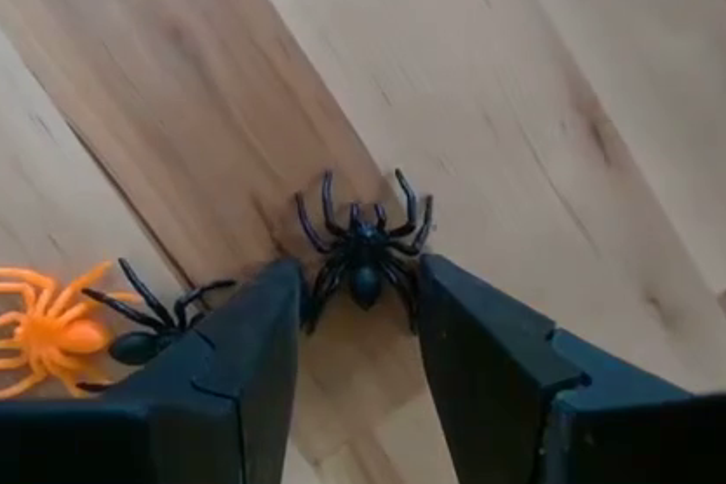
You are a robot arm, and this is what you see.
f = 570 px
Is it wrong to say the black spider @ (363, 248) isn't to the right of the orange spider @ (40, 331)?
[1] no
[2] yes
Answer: 2
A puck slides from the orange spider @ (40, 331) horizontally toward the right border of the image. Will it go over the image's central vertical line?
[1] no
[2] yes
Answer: 2
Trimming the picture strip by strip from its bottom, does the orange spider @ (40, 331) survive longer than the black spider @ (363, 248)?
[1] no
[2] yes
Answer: 1
